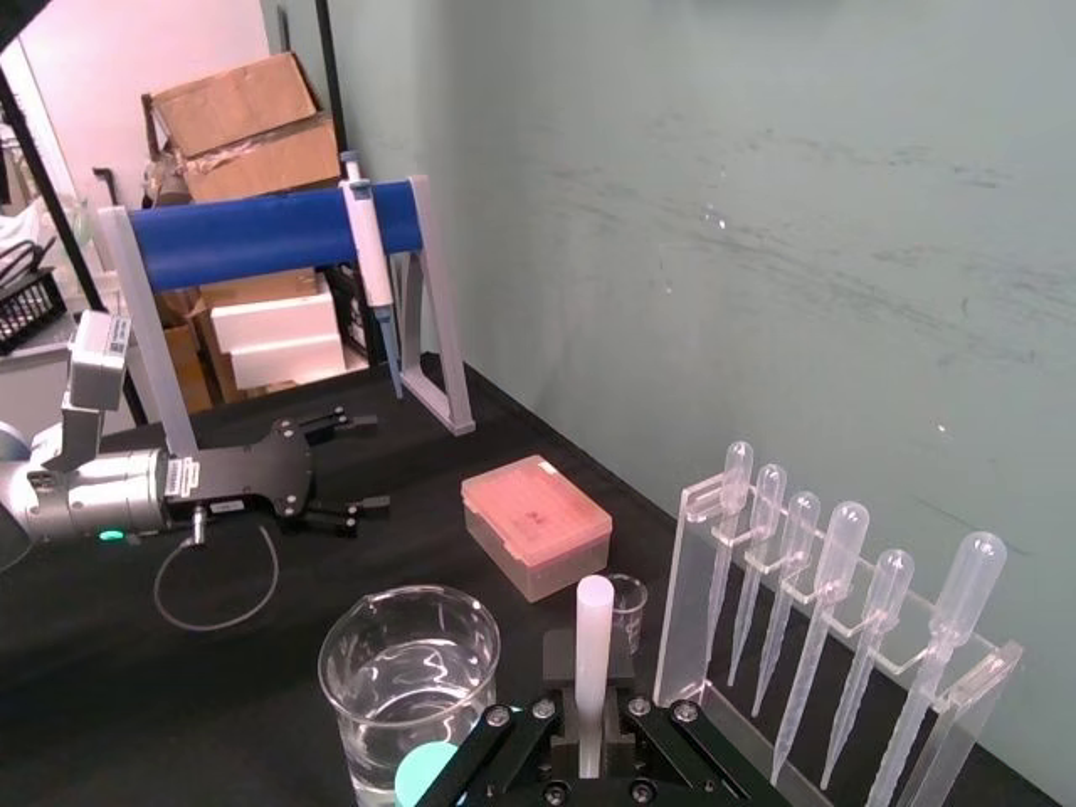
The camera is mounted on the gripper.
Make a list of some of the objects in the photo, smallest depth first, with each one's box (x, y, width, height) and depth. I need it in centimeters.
1. plastic transfer pipette: [868, 531, 139, 276], 23.9 cm
2. clear acrylic pipette rack: [654, 474, 368, 333], 25.7 cm
3. plastic transfer pipette: [820, 550, 95, 240], 26.2 cm
4. plastic transfer pipette: [770, 503, 99, 282], 27.7 cm
5. teal round cap: [395, 741, 62, 66], 28.8 cm
6. white micropipette: [752, 491, 68, 225], 29.6 cm
7. white micropipette: [728, 464, 59, 222], 31.6 cm
8. white micropipette: [708, 440, 45, 222], 33.7 cm
9. small clear glass cup: [318, 585, 183, 222], 40.0 cm
10. small clear glass cup: [605, 573, 42, 83], 49.4 cm
11. plastic transfer pipette: [340, 151, 62, 247], 61.8 cm
12. black plastic basket: [0, 267, 67, 88], 119.6 cm
13. cardboard box: [150, 54, 166, 104], 160.7 cm
14. cardboard box: [182, 113, 158, 89], 171.3 cm
15. white box: [210, 281, 128, 72], 172.9 cm
16. cardboard box: [200, 269, 118, 40], 177.2 cm
17. white box: [230, 331, 116, 57], 181.3 cm
18. cardboard box: [165, 323, 47, 91], 214.5 cm

